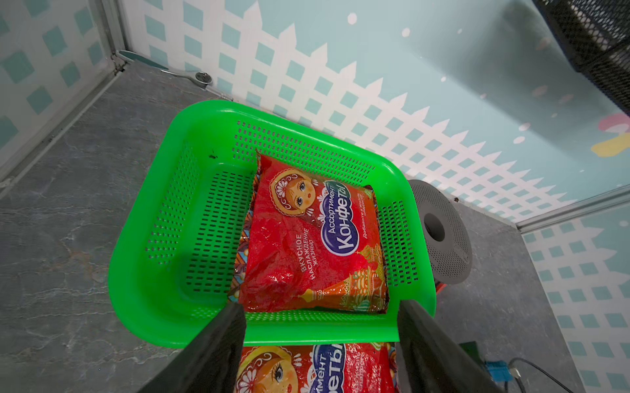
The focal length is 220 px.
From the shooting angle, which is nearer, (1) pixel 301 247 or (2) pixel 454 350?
(2) pixel 454 350

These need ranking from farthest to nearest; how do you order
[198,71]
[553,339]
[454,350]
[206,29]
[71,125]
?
[553,339] > [198,71] > [206,29] > [71,125] > [454,350]

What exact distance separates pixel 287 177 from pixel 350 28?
0.25 meters

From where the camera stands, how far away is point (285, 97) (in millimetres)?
466

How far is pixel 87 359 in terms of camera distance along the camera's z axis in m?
0.21

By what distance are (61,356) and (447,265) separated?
20.25 inches

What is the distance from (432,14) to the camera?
0.33 m

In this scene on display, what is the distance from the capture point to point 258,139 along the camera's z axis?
1.116 feet

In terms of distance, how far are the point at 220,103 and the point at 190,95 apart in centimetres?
15.1

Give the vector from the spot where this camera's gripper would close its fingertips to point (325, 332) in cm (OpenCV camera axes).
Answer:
(0.8, 8.5, 12.9)

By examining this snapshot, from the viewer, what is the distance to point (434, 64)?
39.0 centimetres

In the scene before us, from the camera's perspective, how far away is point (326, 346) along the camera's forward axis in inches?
10.69

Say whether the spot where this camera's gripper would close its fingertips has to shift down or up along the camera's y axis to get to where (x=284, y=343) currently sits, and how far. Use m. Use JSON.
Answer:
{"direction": "down", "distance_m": 0.083}

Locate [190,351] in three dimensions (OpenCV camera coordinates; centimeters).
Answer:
(-3.8, 4.6, 6.6)

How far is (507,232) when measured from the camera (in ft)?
2.22

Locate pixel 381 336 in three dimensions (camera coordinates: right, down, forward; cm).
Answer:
(7.2, 15.4, 24.9)

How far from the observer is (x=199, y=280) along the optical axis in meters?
0.28

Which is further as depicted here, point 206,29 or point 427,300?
point 206,29

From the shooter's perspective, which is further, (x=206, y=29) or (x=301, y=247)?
(x=206, y=29)

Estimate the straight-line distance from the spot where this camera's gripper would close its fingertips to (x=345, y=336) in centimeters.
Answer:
16.8

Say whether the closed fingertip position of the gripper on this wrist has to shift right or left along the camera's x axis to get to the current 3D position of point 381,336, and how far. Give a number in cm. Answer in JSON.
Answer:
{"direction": "right", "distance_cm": 7.2}

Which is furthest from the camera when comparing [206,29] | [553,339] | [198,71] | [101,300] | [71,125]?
[553,339]

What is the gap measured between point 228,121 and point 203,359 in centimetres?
29.8

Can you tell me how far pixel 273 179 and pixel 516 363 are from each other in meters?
0.60

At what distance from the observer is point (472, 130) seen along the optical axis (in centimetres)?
48.9

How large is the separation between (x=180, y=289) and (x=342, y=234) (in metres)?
0.22

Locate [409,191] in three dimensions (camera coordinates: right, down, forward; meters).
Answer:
(0.164, 0.001, 0.395)
